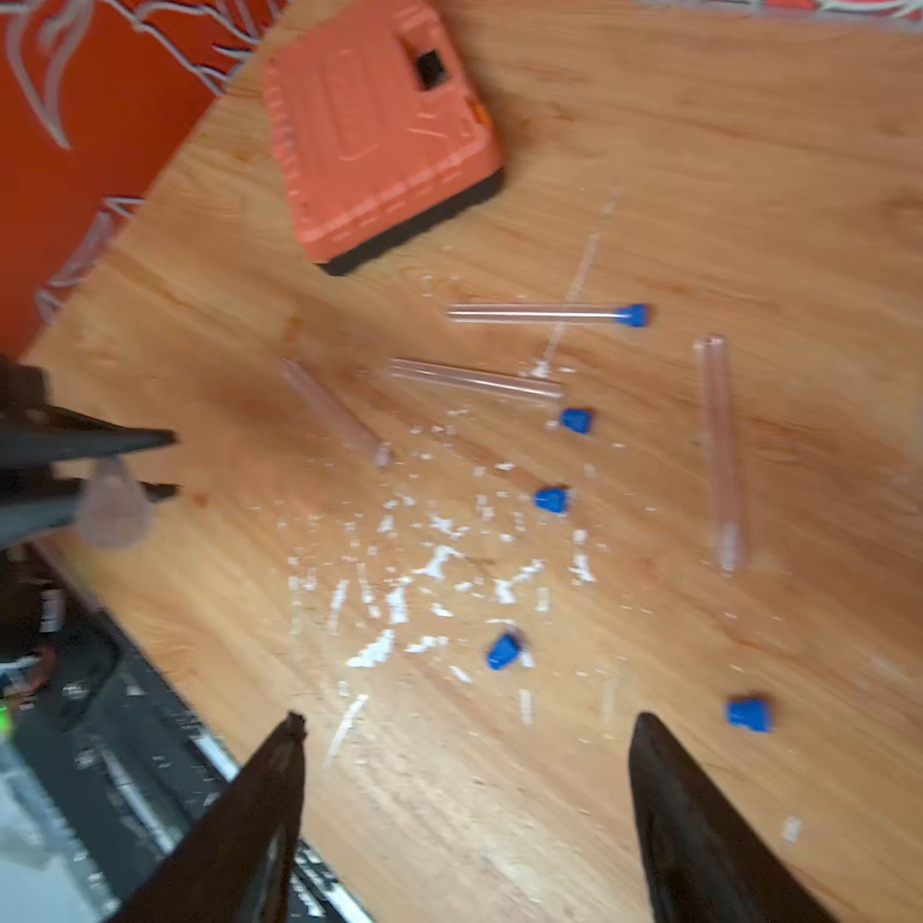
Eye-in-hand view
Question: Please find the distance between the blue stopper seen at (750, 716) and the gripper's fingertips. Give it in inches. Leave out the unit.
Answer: 10.3

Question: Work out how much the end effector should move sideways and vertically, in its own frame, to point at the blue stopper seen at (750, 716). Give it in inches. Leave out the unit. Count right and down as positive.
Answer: (6.1, 6.4)

